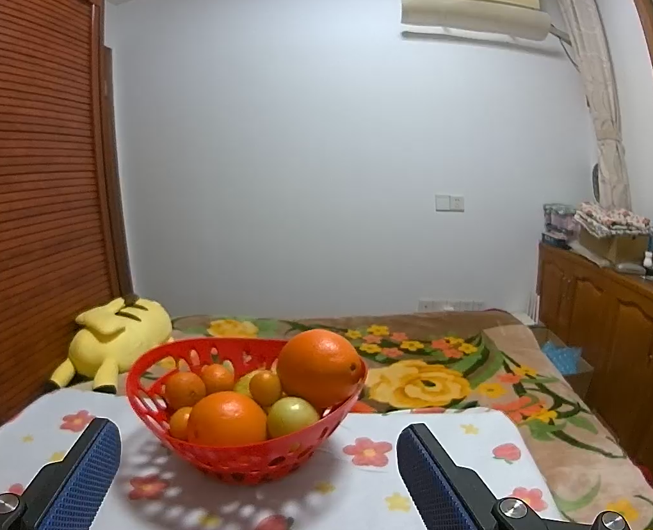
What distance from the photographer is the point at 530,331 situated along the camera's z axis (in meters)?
1.376

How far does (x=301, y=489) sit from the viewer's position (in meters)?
0.331

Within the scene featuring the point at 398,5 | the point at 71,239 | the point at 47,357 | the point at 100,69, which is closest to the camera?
the point at 47,357

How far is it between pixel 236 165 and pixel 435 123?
1127 mm

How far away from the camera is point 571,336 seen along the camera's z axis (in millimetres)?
1706

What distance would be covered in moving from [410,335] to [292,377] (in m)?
1.104

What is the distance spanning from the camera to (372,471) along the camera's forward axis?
359 millimetres

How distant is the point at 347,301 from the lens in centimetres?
226.6

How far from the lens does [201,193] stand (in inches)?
85.62

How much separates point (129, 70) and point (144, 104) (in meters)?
0.271

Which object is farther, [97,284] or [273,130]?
[273,130]

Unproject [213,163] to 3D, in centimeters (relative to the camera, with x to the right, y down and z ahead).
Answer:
(-62.2, -58.9, 213.4)

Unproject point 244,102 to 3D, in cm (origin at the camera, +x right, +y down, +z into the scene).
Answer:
(-42.6, -92.6, 205.6)

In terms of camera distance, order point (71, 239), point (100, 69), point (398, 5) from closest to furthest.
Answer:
point (71, 239) < point (100, 69) < point (398, 5)

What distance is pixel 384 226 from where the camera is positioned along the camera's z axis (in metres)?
2.165

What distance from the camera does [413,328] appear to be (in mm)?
1441

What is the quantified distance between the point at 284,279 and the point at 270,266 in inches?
4.29

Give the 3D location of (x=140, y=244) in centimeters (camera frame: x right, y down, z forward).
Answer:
(-114.0, -14.7, 225.5)

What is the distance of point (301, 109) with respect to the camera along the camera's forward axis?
80.86 inches

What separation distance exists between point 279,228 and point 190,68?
3.616 ft

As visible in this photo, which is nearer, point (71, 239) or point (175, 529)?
point (175, 529)

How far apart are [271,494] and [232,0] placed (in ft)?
8.049

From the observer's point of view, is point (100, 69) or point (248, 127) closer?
point (100, 69)
